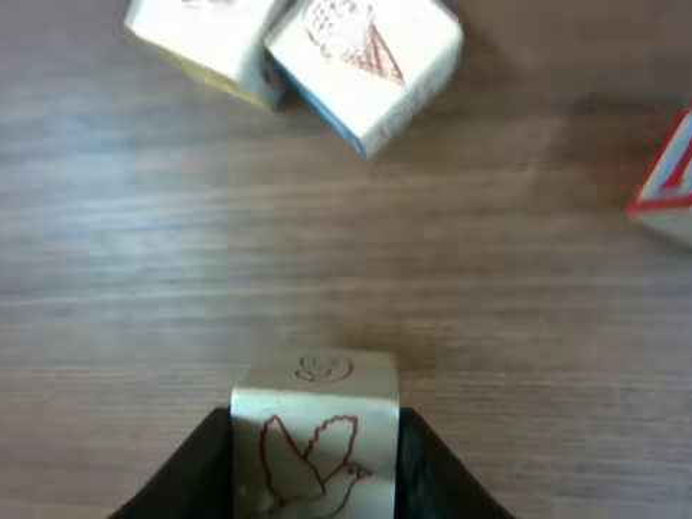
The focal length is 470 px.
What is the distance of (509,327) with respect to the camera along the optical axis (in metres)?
0.12

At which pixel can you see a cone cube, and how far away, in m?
(362,58), 0.094 m

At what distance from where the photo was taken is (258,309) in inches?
5.18

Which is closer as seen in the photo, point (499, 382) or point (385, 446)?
point (385, 446)

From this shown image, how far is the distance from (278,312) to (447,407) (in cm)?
5.3

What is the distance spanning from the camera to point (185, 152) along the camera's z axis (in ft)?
0.43

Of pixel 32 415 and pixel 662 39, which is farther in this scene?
pixel 32 415

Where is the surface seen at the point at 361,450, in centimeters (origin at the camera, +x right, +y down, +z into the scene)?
(0.3, 3.4, 8.3)

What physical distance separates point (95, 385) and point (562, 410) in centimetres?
13.4

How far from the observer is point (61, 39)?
133 millimetres

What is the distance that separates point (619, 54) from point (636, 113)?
0.049 ft

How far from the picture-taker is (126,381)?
0.453 feet

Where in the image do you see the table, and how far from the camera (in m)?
(30, 289), 0.139 m

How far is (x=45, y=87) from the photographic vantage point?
13.4cm

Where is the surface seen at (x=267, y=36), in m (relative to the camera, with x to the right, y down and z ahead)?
(-0.017, -0.047, 0.097)

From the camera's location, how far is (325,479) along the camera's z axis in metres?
0.08

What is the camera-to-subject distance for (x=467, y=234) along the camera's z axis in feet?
0.41

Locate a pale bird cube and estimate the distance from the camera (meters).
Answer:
(316, 418), 0.083 meters

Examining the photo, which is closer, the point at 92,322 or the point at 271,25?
the point at 271,25

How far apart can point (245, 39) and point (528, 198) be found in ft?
0.26
